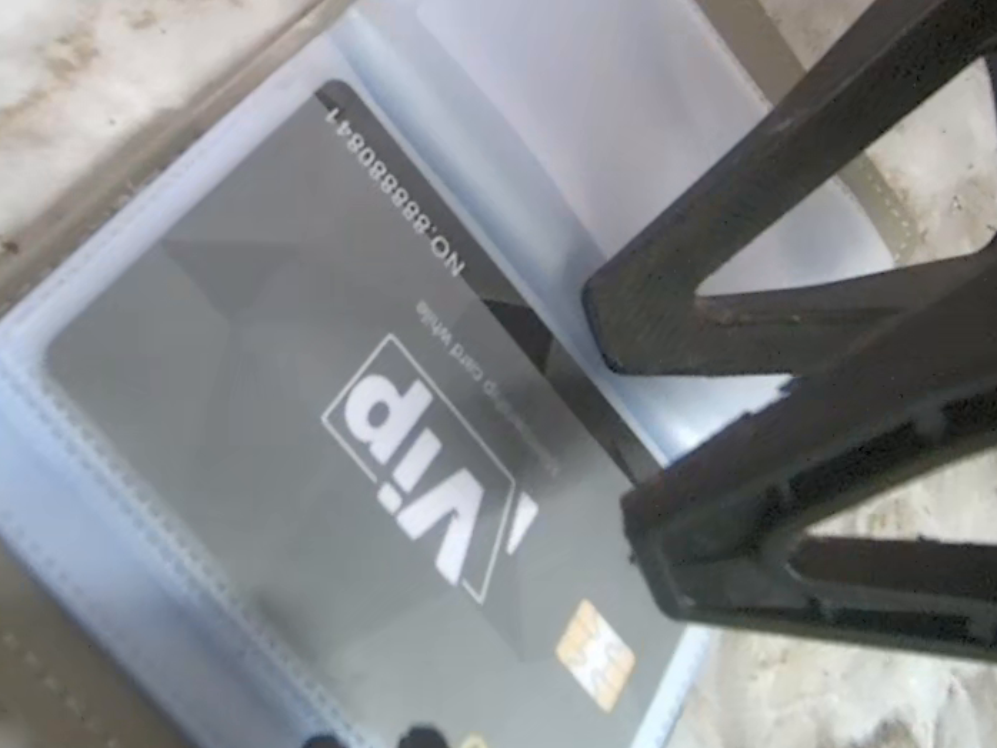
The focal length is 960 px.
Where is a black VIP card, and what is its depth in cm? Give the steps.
Position in the image: (319, 374)
Opposite edges: (186, 216), (630, 738)
Size in pixels = sqrt((630 - 186)^2 + (738 - 216)^2) = 685 px
Physical size ≈ 8.8 cm
Depth = focal length * physical size / size in pixels = 960 * 8.8 / 685 = 12.3 cm
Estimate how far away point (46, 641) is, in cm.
10.2
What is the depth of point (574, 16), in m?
0.165
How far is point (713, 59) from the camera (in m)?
0.182
